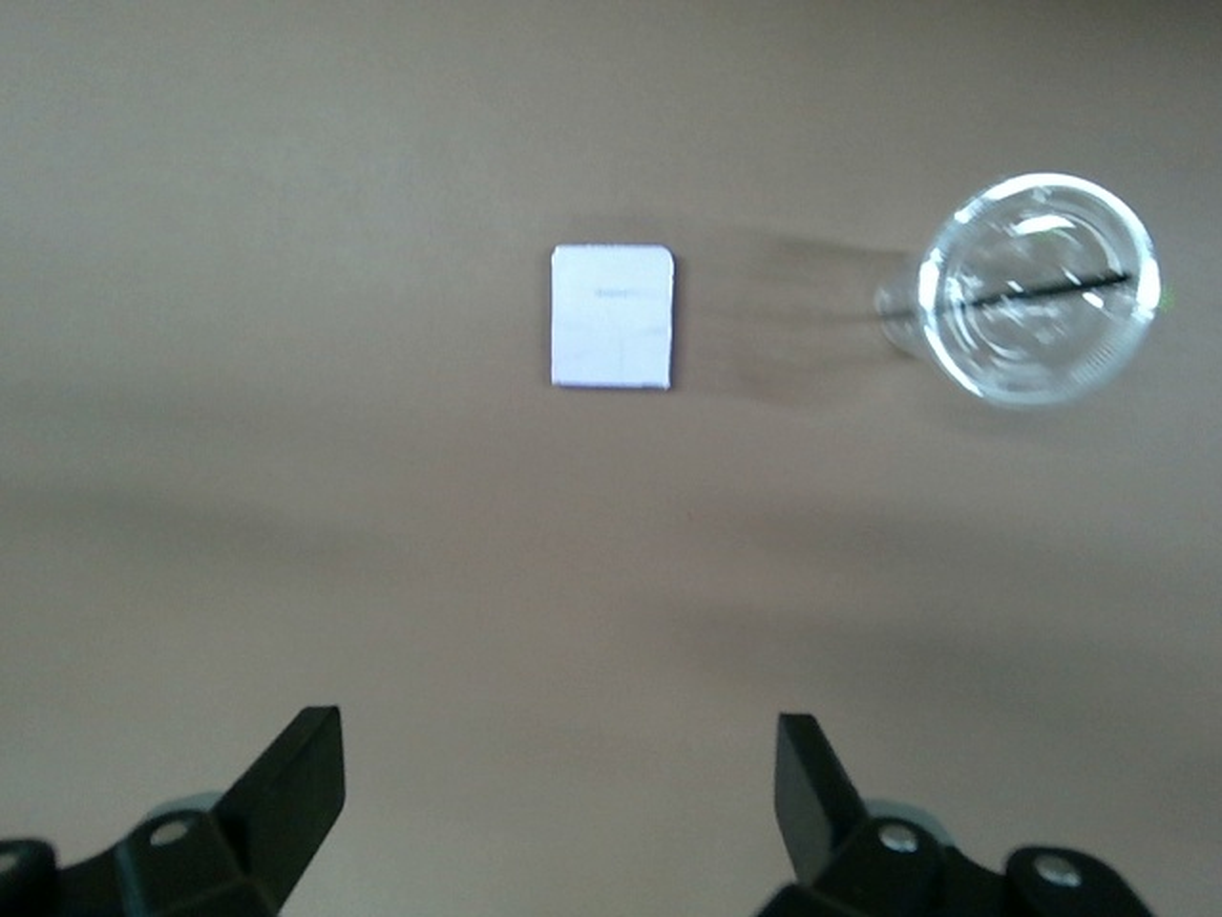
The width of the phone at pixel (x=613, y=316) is 0.077 m.
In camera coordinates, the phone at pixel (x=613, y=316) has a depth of 0.458 m.
